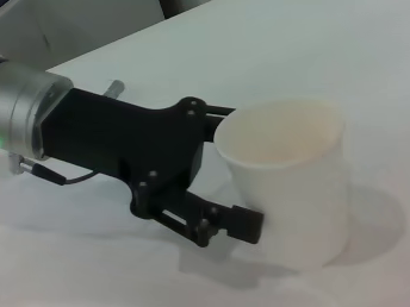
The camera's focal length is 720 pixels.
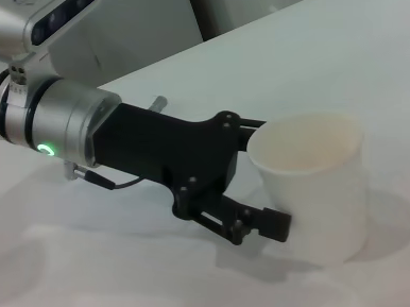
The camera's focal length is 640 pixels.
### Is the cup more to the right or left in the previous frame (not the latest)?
Right

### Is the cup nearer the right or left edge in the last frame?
Right

